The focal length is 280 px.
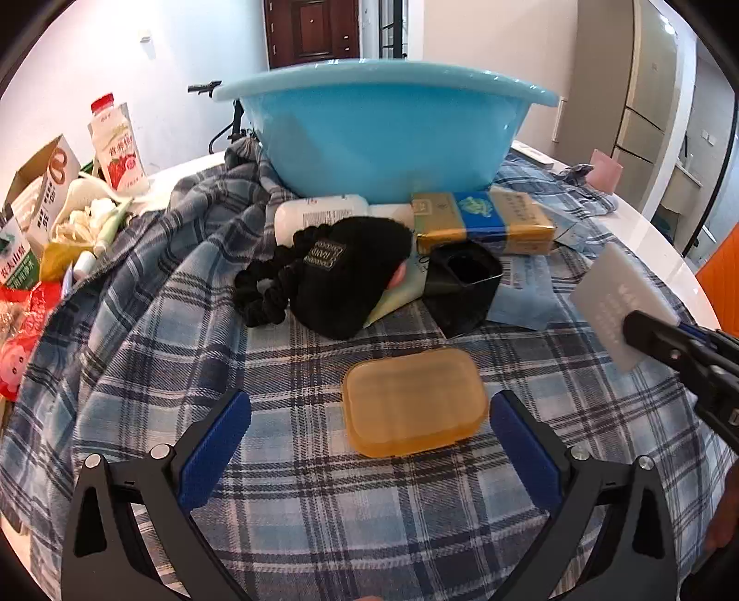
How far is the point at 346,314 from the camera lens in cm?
13.1

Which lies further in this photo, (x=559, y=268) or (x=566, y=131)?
(x=566, y=131)

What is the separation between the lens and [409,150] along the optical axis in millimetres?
151

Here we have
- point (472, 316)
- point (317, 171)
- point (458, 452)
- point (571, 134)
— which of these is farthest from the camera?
point (571, 134)

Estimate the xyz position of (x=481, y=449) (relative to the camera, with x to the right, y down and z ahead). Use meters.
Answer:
(0.050, 0.062, 0.108)

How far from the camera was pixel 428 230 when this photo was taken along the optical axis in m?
0.146

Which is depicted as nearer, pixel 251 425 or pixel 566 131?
pixel 251 425

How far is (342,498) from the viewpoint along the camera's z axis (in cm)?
9.7

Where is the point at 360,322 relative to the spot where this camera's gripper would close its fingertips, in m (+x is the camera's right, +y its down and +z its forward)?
(-0.003, -0.028, 0.005)

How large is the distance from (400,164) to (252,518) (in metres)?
0.205

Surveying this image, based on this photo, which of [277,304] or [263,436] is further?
[277,304]

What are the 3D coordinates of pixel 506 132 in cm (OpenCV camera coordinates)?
(9.9, -12.6, 15.6)

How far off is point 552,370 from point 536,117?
1.817 meters

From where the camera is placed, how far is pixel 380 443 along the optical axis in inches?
3.90

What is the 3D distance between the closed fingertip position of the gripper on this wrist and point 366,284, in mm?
47

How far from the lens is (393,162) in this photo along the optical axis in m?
0.159

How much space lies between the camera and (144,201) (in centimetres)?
28.4

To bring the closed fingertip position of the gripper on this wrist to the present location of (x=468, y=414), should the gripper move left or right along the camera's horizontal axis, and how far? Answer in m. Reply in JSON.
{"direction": "right", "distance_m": 0.040}

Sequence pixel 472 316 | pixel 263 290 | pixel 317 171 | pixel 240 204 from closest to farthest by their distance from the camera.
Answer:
1. pixel 472 316
2. pixel 263 290
3. pixel 317 171
4. pixel 240 204

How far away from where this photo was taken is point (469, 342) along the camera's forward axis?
14.4cm

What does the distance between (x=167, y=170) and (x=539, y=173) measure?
58.4 cm

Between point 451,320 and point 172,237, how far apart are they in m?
0.186

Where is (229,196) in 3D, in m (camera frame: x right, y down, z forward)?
(-0.114, -0.093, 0.200)

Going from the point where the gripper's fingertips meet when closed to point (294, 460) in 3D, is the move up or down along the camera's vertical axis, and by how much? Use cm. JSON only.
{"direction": "down", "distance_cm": 3.0}

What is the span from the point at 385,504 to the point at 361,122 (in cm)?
18.8

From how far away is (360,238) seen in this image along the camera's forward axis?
5.30 inches

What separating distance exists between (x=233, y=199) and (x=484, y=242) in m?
0.194
